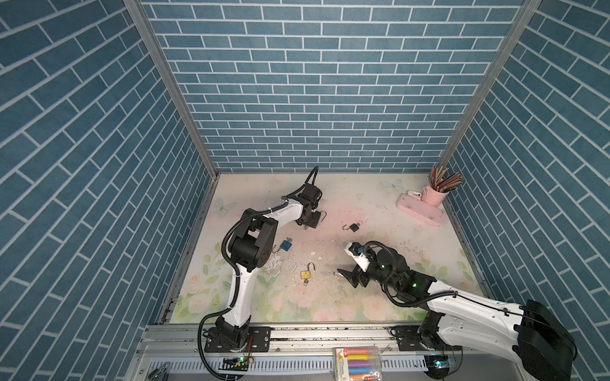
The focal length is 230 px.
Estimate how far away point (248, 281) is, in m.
0.602
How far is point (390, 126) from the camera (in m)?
1.063
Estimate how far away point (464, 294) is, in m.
0.535
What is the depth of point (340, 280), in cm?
87.8
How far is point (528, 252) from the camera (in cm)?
73.5
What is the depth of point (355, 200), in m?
1.124
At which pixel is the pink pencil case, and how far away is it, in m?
(415, 207), 1.076 m
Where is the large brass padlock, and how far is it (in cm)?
(304, 274), 88.6 cm
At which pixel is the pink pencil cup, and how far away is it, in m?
(436, 199), 1.058 m
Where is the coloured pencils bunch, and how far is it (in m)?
(439, 178), 1.060 m
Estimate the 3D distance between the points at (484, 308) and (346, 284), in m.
0.458
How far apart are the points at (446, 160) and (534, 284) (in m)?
0.653
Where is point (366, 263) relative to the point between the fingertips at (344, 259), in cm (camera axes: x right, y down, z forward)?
5.6, -1.4, -9.3
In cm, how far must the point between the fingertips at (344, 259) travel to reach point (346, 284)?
13.1
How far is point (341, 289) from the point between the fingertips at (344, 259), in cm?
13.4
